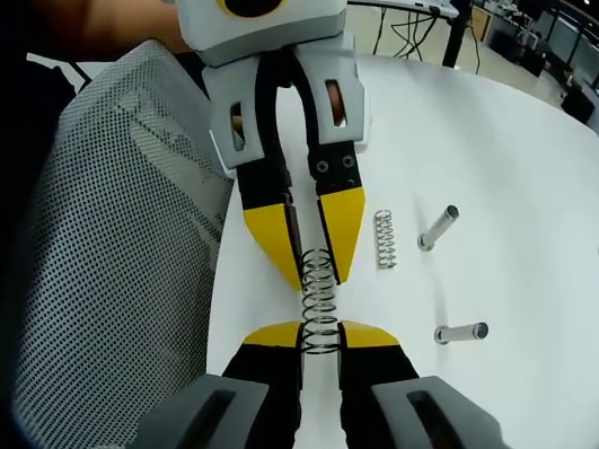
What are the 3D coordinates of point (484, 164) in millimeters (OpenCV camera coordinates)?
(241, -79, 237)

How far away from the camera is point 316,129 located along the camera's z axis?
0.360 feet

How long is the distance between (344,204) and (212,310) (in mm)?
151

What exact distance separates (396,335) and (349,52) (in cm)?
19.7

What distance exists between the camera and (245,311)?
0.187 meters

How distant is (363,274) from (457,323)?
9.7cm

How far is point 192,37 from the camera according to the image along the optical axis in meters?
0.074

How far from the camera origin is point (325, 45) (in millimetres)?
98

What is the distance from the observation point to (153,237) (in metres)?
0.178

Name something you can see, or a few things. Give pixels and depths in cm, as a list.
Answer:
- pins (437, 228): 16.6 cm

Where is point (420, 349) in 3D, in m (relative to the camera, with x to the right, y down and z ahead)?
(0.096, 0.102, 0.156)

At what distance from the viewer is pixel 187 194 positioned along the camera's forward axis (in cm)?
21.3

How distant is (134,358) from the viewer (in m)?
0.135

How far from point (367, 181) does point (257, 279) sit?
14.4 centimetres

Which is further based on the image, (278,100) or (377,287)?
(278,100)

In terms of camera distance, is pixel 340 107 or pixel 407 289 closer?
pixel 340 107

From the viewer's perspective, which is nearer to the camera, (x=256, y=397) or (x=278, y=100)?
(x=256, y=397)

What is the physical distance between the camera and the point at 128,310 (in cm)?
14.2
